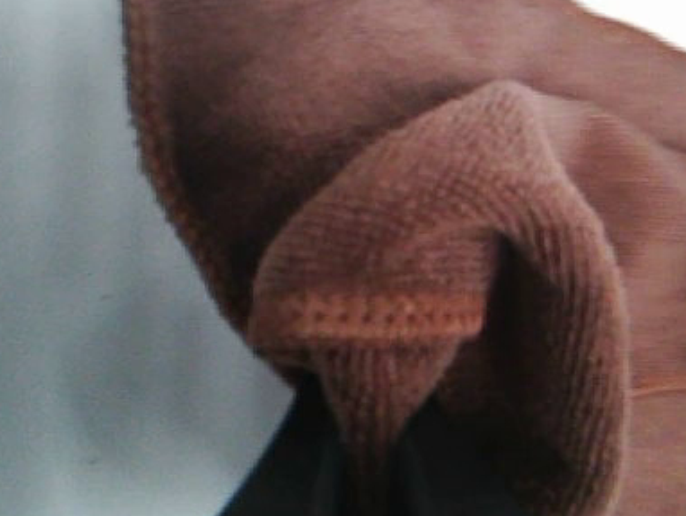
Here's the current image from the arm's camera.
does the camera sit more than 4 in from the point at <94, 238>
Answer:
yes
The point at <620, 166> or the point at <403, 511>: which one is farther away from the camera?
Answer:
The point at <620, 166> is farther.
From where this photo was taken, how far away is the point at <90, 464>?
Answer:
Around 6.9 in.
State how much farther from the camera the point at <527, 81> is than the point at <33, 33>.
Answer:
Estimated 1.0 in.
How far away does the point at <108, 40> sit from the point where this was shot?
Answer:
I'd say 6.8 in.
